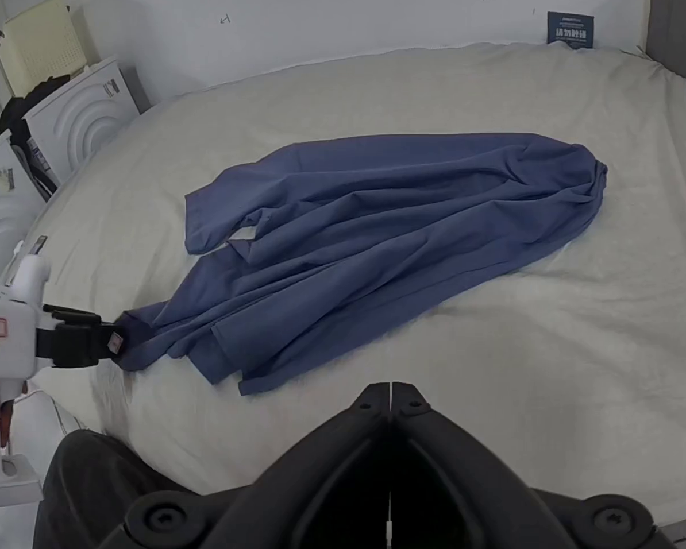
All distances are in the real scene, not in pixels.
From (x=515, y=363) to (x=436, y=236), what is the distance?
13.5 centimetres

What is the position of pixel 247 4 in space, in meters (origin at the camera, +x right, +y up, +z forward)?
(-0.413, 1.013, 0.941)

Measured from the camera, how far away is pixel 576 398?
192 mm

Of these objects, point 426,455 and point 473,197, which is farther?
point 473,197

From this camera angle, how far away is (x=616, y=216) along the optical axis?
27.2 centimetres

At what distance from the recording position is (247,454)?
9.57 inches

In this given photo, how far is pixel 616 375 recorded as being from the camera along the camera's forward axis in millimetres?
188

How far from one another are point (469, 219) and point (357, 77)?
23.90 inches

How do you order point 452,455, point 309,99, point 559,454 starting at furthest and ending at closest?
point 309,99 → point 559,454 → point 452,455

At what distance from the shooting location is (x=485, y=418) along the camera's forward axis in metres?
0.209

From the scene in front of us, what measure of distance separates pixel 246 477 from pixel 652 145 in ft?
2.143

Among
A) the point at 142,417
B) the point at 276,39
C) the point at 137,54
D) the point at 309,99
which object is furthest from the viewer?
the point at 137,54

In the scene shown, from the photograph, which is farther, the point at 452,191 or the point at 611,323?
the point at 452,191

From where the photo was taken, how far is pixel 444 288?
0.922 ft

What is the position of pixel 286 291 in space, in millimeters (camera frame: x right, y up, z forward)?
(-51, -16, 294)

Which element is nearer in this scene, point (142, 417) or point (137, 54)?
point (142, 417)

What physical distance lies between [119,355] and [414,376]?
333 millimetres

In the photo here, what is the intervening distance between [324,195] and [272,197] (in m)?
0.074

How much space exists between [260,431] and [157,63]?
5.607 feet

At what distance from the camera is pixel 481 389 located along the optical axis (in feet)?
0.731

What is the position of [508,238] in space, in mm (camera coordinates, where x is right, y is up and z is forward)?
(159, 34, 286)

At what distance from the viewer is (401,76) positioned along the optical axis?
654 mm

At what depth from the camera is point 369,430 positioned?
84mm
